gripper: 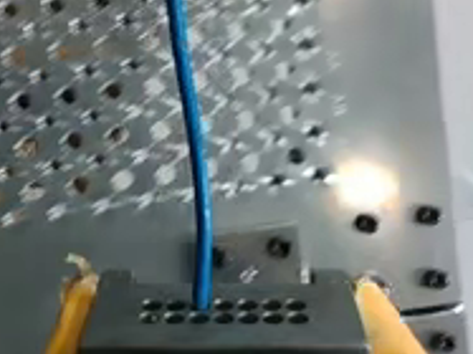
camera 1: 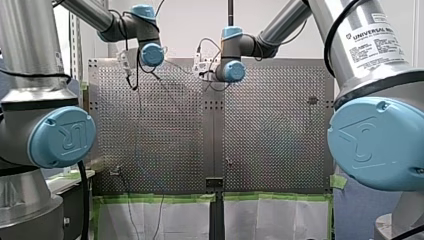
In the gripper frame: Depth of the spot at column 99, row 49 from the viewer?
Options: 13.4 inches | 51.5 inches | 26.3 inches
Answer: 13.4 inches
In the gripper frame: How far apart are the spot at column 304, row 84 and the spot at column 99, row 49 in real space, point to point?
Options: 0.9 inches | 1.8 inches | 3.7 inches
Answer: 3.7 inches
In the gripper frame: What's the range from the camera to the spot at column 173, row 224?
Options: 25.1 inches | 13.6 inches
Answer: 13.6 inches
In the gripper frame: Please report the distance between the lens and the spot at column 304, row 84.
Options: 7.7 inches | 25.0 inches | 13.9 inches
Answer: 13.9 inches
